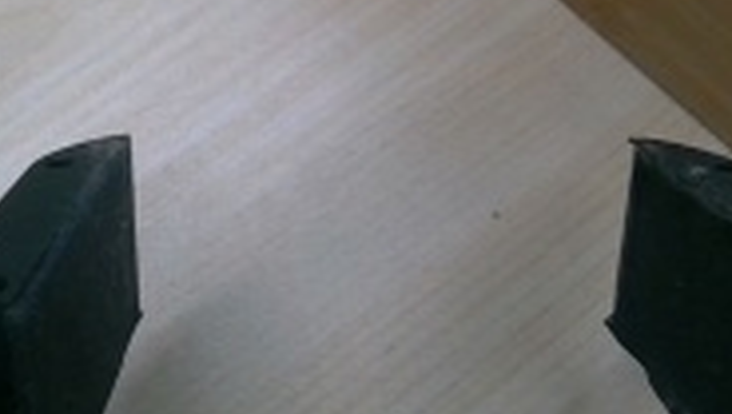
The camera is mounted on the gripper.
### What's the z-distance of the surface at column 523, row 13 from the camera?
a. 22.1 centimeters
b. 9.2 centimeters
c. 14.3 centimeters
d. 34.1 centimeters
c

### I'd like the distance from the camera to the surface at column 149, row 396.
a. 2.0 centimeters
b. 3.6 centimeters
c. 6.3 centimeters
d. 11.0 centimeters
d

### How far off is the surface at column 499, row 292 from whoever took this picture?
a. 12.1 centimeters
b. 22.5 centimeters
a

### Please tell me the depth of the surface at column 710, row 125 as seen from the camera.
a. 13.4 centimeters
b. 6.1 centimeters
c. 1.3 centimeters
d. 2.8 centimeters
a

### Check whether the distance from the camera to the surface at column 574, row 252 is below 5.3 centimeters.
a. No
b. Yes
a

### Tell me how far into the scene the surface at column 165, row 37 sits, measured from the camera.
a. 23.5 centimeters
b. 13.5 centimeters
b

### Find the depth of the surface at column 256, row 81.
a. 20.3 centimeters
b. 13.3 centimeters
b

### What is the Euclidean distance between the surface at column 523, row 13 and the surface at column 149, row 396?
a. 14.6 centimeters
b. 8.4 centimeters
b

